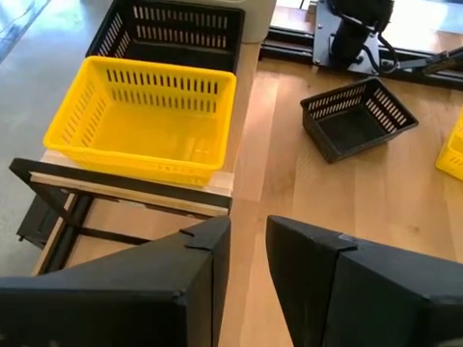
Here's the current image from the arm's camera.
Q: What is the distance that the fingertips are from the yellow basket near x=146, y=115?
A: 27.9cm
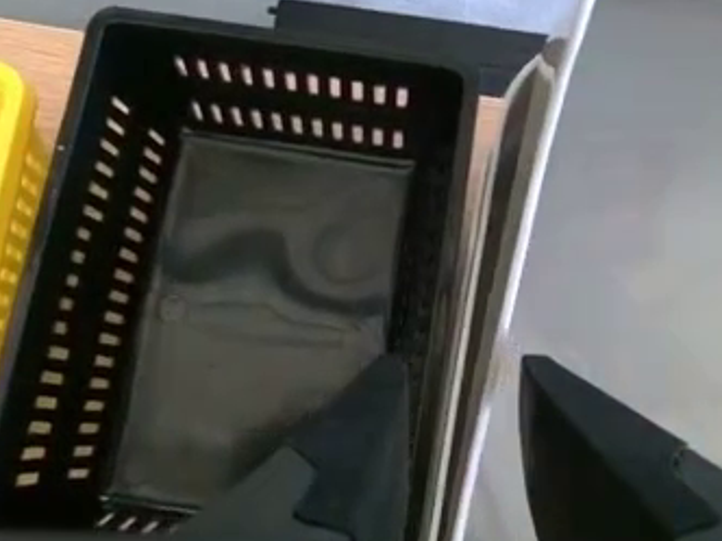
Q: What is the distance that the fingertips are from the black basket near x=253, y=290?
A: 14.7cm
